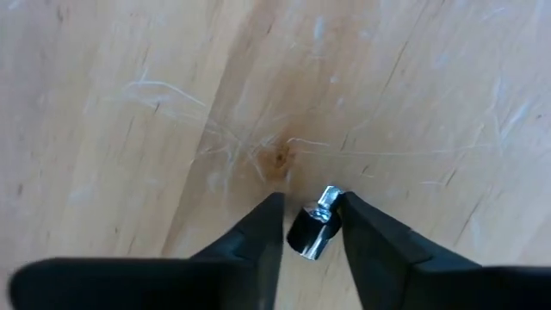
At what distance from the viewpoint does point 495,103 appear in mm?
92

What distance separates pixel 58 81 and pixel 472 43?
14.2 centimetres

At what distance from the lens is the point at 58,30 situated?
95mm

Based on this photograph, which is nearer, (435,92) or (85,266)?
(85,266)

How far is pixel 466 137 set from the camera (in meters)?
0.096

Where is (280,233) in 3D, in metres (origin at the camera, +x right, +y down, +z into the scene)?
(0.001, 0.027, 0.100)

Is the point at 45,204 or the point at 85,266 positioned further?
the point at 45,204

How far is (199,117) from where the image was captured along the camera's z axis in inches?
3.93

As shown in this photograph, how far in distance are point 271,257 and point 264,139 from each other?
0.131ft

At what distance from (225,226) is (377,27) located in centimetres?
8.9

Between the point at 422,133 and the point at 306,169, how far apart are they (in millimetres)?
42

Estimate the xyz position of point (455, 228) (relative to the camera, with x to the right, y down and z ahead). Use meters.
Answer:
(0.067, 0.027, 0.104)

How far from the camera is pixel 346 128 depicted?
0.098m

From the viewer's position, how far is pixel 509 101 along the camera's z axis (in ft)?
0.302

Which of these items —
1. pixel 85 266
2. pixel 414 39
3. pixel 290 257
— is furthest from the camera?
pixel 290 257

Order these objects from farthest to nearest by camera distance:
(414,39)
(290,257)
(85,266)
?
(290,257) → (414,39) → (85,266)

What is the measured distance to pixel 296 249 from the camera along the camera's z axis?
0.328ft

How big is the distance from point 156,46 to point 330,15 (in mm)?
59

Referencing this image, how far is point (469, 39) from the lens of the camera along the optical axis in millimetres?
88

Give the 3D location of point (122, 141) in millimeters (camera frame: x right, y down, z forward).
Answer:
(-58, -6, 104)

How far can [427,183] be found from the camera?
0.330 ft

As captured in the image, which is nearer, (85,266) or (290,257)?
(85,266)

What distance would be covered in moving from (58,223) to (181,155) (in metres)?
0.062
